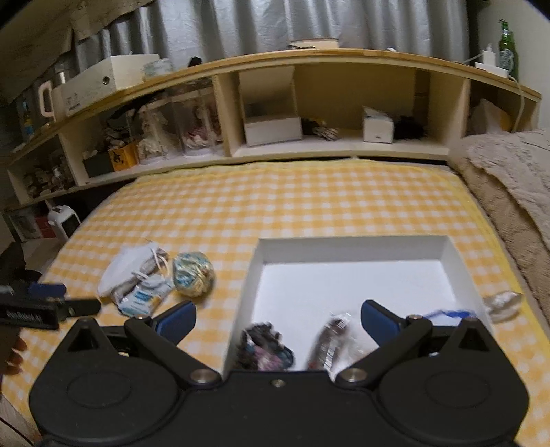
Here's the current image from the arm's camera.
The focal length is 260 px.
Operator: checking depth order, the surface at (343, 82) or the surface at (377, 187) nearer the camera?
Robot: the surface at (377, 187)
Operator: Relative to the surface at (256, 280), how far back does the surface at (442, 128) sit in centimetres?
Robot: 28.9 cm
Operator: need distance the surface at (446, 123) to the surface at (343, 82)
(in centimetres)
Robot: 37.4 cm
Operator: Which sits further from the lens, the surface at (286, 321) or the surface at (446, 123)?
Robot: the surface at (446, 123)
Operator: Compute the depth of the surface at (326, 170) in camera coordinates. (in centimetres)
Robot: 63.1 cm
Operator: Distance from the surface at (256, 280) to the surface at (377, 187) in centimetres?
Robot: 36.3 cm
